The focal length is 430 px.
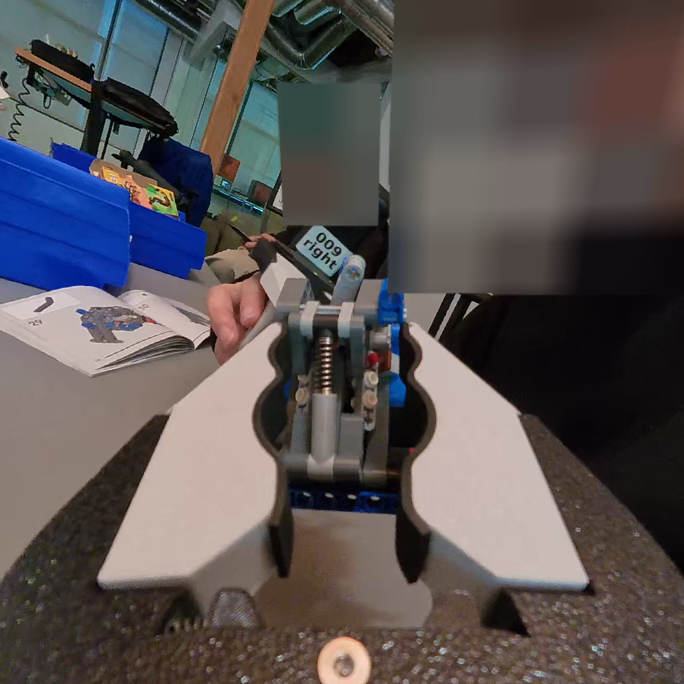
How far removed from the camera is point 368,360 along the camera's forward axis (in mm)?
144

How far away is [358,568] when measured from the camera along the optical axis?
230mm

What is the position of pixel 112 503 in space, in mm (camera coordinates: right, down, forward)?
(-40, 28, 73)

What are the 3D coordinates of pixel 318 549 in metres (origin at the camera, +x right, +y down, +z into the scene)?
(-0.014, 0.117, 0.231)

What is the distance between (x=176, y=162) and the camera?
3437mm

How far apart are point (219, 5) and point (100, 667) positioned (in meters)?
6.093

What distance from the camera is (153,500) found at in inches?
2.88

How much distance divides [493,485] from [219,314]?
0.231m

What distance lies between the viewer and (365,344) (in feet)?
0.467

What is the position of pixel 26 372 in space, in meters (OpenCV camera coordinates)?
(-0.204, 0.021, 0.278)

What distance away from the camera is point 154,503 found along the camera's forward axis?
0.073 metres

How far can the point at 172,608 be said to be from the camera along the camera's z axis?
2.26 inches

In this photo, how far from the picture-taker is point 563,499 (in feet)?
0.240

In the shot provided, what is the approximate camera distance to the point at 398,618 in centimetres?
20.7
